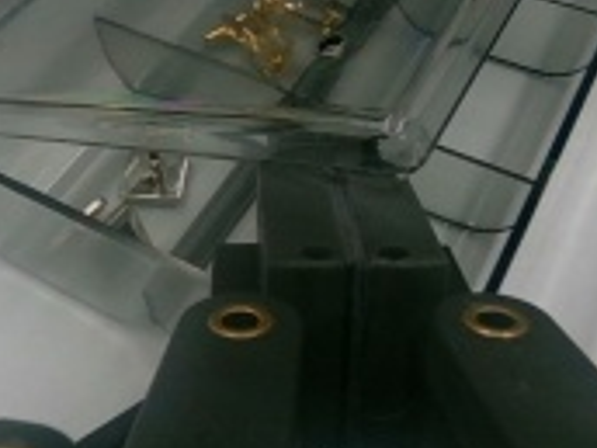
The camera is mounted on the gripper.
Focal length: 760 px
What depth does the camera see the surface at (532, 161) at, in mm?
about 195 mm

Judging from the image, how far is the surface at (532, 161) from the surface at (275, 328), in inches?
about 5.4 in

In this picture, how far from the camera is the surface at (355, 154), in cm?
about 12.0 cm

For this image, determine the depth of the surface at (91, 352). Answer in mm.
about 170 mm

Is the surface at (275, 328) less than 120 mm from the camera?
yes

